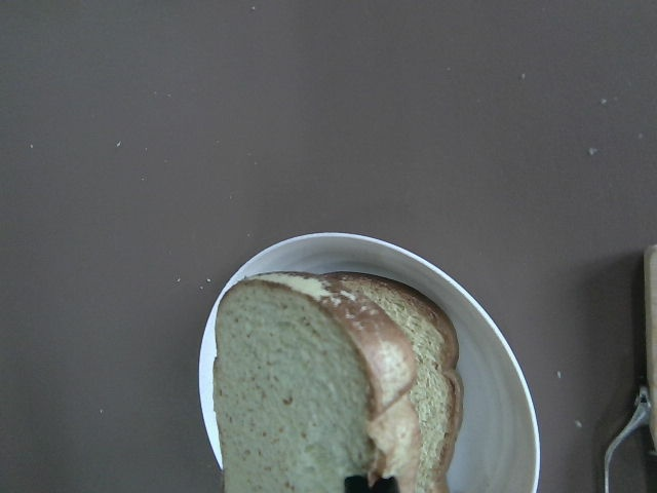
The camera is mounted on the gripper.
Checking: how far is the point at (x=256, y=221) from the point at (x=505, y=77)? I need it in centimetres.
16.7 centimetres.
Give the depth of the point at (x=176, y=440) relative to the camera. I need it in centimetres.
36.5 centimetres.
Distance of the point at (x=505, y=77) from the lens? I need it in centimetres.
23.0 centimetres.
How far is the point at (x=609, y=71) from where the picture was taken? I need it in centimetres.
21.0 centimetres.
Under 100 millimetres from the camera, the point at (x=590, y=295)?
No.
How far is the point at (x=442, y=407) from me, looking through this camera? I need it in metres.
0.240 metres.
